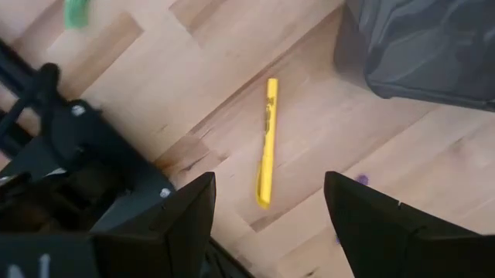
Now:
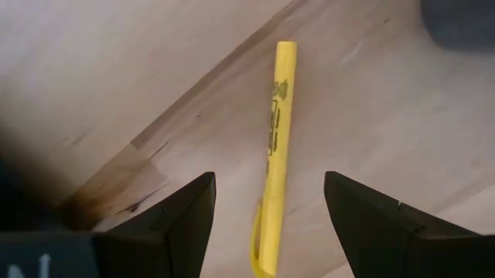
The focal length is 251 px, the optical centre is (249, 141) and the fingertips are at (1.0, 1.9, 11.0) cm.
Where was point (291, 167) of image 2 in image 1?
[277, 140]
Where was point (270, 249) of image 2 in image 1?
[266, 187]
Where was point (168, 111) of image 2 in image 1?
[213, 112]
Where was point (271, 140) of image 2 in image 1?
[266, 126]
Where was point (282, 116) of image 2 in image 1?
[271, 114]
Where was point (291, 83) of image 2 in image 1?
[276, 98]
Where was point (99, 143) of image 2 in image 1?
[173, 131]
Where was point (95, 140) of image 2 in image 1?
[171, 128]
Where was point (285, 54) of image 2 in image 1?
[272, 84]
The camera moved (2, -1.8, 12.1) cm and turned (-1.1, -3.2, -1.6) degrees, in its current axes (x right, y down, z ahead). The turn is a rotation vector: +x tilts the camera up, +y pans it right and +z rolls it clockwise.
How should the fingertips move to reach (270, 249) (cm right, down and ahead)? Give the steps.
Match in image 1: (266, 187)
Lens distortion: small
With the camera's turn undone = (266, 187) rotated by (1.1, 3.2, 1.6) degrees = (279, 183)
Shift in y = 183 - 249 = -66 px
Pixels from centre = 183 - 141 = 42 px
Depth = (focal length · move down - pixels from centre · move ahead) / shift = (251 · (-1.8) - 42 · 12.1) / (-66) = (-451.8 - 508.2) / (-66) = -960 / (-66) = 14.5 cm
Right of the camera = (x - centre x) · depth / focal length = (270 - 249) · 14.5 / 251 = 1.2 cm
Down from the camera = (y - centre y) · depth / focal length = (249 - 141) · 14.5 / 251 = 6.2 cm
From the fingertips = (right, down, depth) - fingertips = (1.2, 6.2, 14.5) - (1.0, 1.9, 11.0) = (0.2, 4.3, 3.5) cm
Between the fingers? no
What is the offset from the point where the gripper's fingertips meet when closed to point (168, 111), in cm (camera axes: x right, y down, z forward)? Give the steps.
Match in image 1: (213, 112)
Lens distortion: small
With the camera's turn undone = (213, 112) rotated by (1.1, 3.2, 1.6) degrees = (228, 107)
Shift in x = 228 - 168 = 60 px
Pixels from centre = 228 - 249 = -21 px
Depth = (focal length · move right - pixels from centre · move ahead) / shift = (251 · 2 - (-21) · 12.1) / 60 = (502 - (-254.1)) / 60 = 756.1 / 60 = 12.6 cm
Right of the camera = (x - centre x) · depth / focal length = (168 - 249) · 12.6 / 251 = -4.1 cm
Down from the camera = (y - centre y) · depth / focal length = (111 - 141) · 12.6 / 251 = -1.5 cm
From the fingertips = (right, down, depth) - fingertips = (-4.1, -1.5, 12.6) - (1.0, 1.9, 11.0) = (-5.1, -3.4, 1.6) cm
Between the fingers? no
